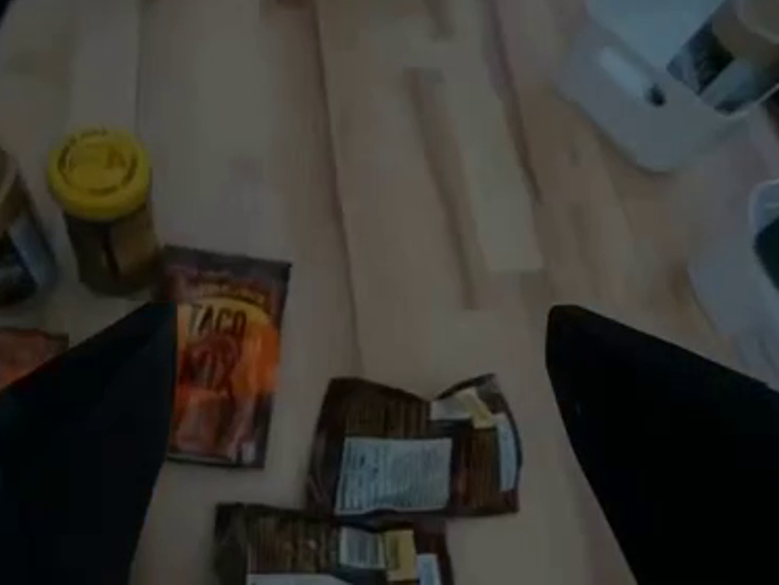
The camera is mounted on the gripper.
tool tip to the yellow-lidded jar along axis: 21 centimeters
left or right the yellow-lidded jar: Left
